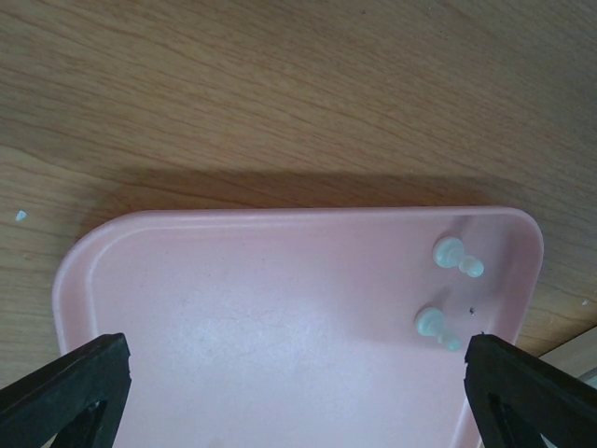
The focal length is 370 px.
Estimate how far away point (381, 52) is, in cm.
14.0
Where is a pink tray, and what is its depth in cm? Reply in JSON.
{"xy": [264, 319], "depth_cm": 16.5}
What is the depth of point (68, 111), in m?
0.118
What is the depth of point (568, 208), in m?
0.199
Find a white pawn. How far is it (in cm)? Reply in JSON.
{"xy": [449, 249], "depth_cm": 17.5}
